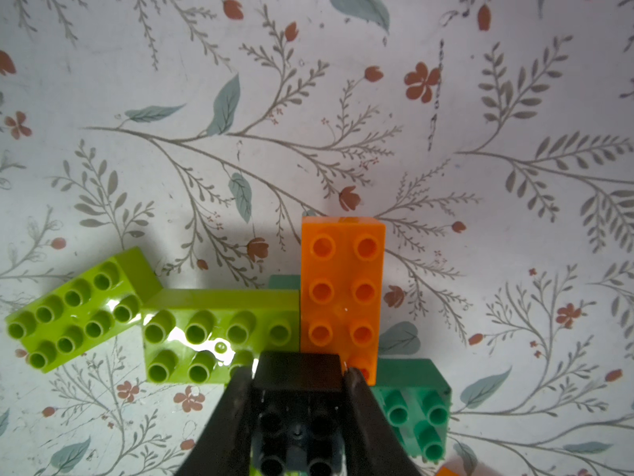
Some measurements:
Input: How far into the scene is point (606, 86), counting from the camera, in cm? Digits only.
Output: 13.7
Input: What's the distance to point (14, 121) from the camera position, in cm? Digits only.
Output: 11.8
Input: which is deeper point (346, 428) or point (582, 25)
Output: point (582, 25)
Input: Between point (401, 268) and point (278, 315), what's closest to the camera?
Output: point (278, 315)
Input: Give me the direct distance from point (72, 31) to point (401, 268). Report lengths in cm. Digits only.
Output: 19.3
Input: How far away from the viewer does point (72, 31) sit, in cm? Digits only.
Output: 11.3
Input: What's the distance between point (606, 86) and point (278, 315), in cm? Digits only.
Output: 18.4
